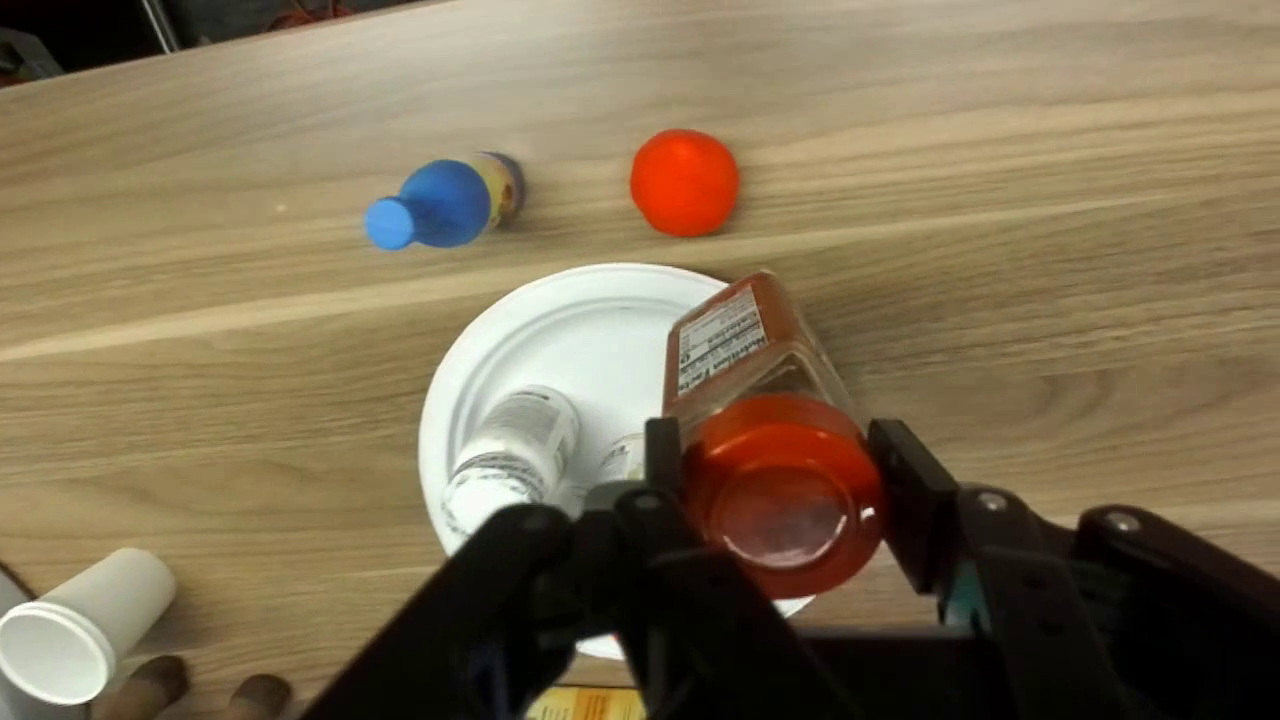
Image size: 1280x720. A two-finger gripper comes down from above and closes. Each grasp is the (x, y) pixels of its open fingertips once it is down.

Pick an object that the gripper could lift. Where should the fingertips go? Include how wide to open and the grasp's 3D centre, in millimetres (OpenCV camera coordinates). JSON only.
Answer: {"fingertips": [[431, 279], [450, 151]], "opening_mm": 48, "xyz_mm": [-73, -53, 265]}

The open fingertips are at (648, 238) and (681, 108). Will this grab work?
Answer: Yes

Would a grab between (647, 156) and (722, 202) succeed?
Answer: No

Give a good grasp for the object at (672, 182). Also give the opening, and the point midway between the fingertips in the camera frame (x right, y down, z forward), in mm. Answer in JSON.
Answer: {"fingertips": [[614, 142], [754, 215]], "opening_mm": 67, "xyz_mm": [18, -80, 315]}

